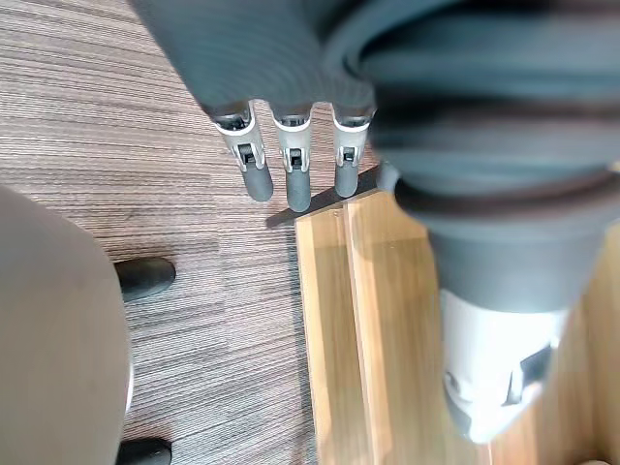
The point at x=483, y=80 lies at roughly 4.3 cm from the camera.
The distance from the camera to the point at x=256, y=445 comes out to 57.1 cm.
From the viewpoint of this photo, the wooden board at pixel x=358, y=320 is 39.2 cm away.
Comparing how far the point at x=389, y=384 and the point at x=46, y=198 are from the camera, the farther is the point at x=46, y=198.
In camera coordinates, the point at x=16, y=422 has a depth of 11.0 cm.
